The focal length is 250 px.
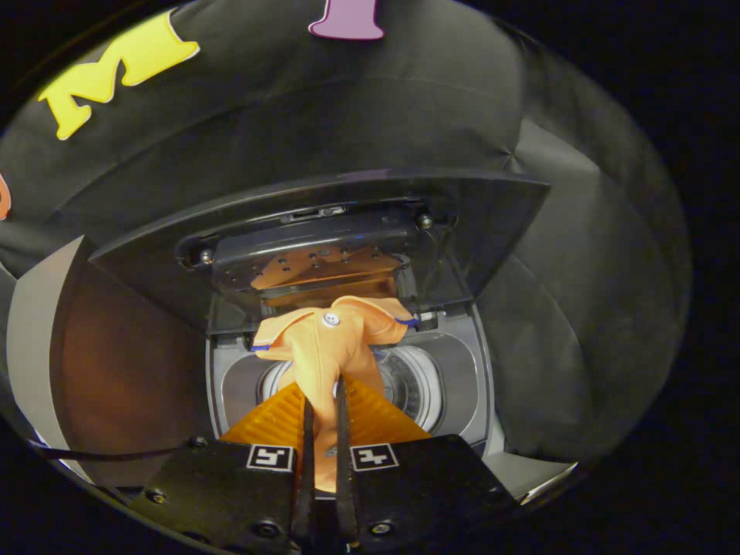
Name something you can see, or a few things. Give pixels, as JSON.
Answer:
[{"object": "warm orange glow", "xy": [121, 362]}]

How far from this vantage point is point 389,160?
1.788ft

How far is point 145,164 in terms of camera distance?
0.908ft

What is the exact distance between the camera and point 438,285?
222 mm

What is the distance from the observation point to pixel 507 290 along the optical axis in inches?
24.01

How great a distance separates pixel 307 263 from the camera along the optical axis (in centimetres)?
14.5

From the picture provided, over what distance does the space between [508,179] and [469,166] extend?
47.1 centimetres

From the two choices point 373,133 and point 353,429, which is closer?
point 353,429

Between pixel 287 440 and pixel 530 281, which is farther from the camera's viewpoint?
pixel 530 281

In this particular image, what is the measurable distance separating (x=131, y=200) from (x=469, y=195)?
0.634m

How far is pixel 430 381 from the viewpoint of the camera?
0.300 metres

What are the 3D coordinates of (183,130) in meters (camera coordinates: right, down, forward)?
(-0.314, -0.312, 0.267)

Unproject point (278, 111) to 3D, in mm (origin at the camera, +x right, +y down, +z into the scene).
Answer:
(-152, -364, 340)

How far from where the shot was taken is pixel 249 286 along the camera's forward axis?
0.527 ft

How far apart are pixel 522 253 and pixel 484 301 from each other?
0.824ft

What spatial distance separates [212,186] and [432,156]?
514 millimetres

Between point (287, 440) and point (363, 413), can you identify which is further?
point (363, 413)

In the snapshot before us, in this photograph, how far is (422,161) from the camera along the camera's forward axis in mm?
530
